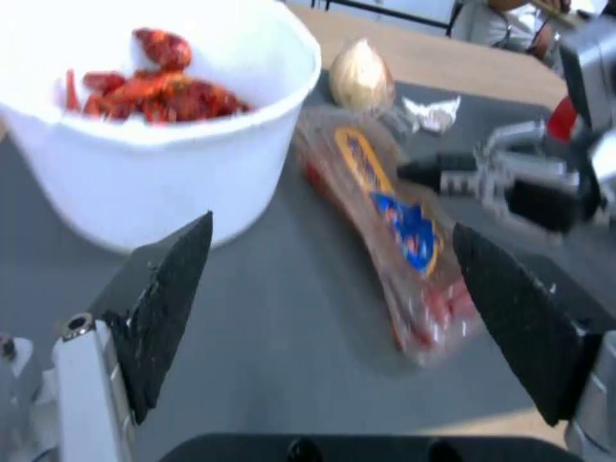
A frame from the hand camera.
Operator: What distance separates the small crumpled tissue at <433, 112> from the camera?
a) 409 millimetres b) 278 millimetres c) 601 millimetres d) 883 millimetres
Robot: a
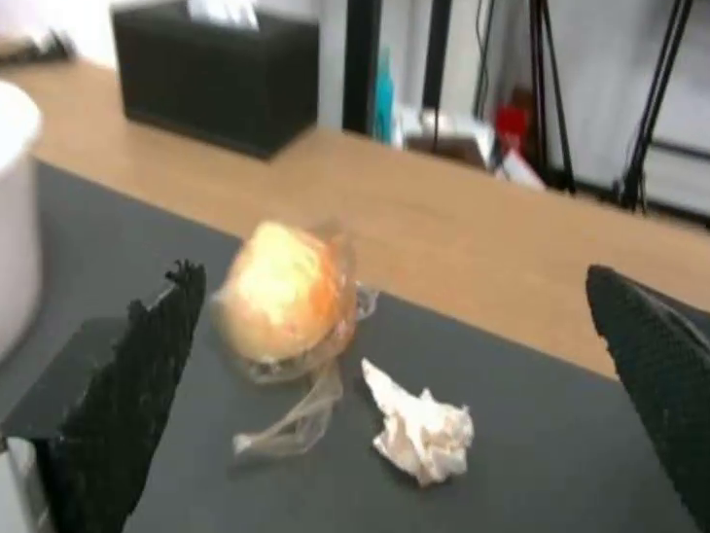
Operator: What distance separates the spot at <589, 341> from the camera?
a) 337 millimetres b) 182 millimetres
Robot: a
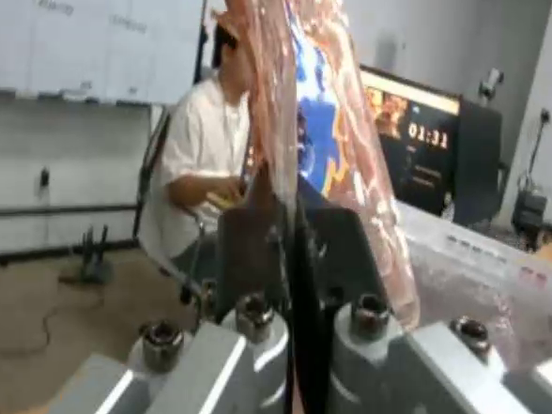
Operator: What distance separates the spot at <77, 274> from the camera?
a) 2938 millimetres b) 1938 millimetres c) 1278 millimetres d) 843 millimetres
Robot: a
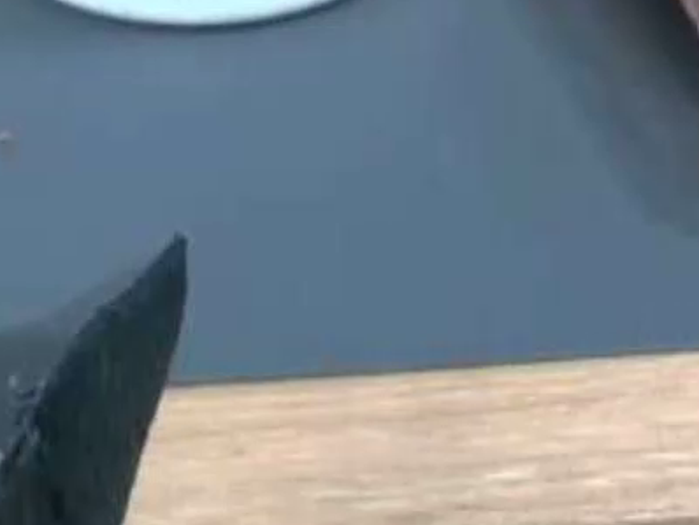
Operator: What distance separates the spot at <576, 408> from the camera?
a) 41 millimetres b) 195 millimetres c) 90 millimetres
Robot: b
